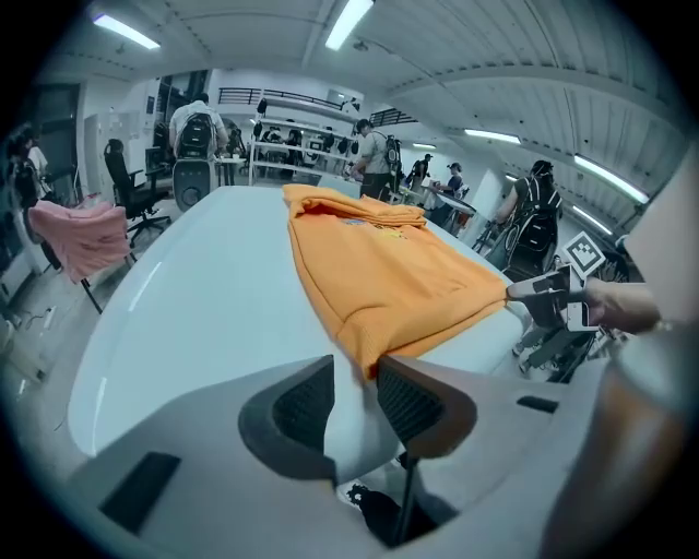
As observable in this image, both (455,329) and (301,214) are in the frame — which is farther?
(301,214)

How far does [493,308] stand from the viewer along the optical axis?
230mm

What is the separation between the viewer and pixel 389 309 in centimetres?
15.6

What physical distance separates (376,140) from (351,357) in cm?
258.5

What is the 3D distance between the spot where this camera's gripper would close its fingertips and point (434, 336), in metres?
0.09

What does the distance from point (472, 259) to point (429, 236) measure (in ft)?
0.56

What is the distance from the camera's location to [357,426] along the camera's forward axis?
8.4cm

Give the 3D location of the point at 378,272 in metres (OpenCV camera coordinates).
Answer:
(0.032, -0.005, 0.208)

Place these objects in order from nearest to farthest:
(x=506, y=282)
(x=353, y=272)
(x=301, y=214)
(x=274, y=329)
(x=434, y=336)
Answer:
(x=274, y=329) < (x=434, y=336) < (x=353, y=272) < (x=301, y=214) < (x=506, y=282)

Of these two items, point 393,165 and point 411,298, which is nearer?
point 411,298

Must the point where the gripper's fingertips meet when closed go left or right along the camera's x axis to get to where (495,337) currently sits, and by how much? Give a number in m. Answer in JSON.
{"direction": "right", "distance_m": 0.192}

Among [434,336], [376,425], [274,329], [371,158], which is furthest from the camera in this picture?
[371,158]

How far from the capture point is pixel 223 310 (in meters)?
0.12

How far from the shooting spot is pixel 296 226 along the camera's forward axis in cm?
25.6

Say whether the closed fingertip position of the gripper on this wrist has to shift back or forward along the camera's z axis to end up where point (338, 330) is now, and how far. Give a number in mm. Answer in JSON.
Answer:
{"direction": "forward", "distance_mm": 26}

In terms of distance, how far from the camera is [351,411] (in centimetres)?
9.1

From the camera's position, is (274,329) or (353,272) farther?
(353,272)

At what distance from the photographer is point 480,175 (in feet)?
12.05

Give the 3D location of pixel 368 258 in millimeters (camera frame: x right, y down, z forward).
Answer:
(21, -25, 229)

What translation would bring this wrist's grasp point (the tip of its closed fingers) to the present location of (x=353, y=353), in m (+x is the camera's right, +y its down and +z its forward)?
(-0.008, 0.007, 0.012)

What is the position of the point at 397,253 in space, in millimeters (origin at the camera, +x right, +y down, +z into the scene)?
(72, -37, 265)

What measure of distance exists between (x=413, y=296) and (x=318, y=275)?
11.3 centimetres

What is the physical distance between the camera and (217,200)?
11.71 inches

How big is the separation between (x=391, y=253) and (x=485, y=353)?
0.19 m

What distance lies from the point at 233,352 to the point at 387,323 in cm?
12.1

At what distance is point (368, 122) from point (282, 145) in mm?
1634

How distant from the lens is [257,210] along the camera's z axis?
299 mm
